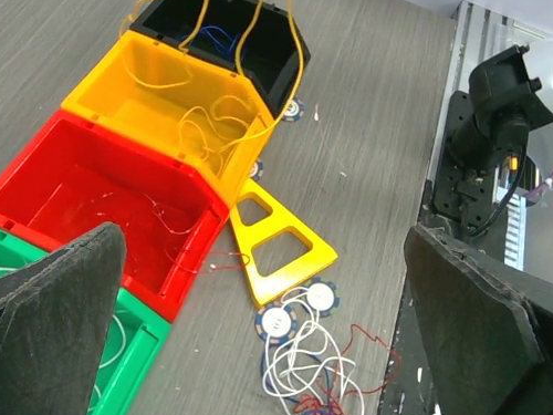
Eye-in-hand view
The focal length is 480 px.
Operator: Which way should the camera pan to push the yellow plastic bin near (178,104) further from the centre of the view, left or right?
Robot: right
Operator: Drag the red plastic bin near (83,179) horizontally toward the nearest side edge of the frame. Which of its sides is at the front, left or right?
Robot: left
